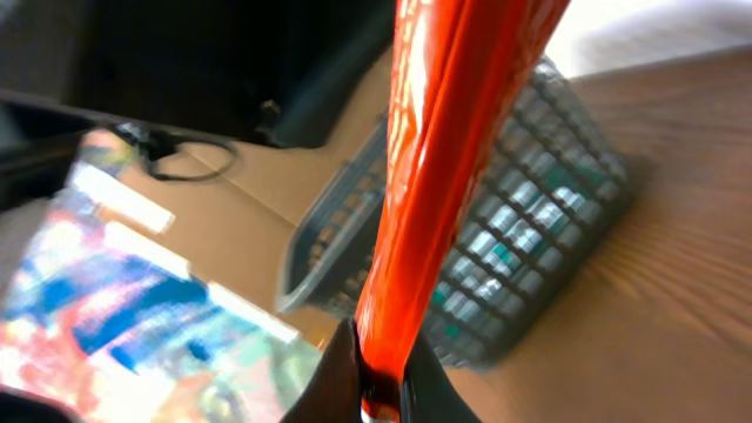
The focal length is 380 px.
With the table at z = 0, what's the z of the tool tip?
About 32.5 cm.
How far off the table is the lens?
About 37.0 cm.
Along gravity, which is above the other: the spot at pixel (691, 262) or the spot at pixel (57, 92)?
The spot at pixel (57, 92).
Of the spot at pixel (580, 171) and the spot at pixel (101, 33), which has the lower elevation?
The spot at pixel (580, 171).
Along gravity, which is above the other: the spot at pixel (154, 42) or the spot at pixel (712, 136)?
The spot at pixel (154, 42).
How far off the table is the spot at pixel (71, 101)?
About 41.8 cm.
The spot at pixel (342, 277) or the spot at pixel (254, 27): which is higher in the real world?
The spot at pixel (254, 27).
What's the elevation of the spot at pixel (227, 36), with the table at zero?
About 40.6 cm.
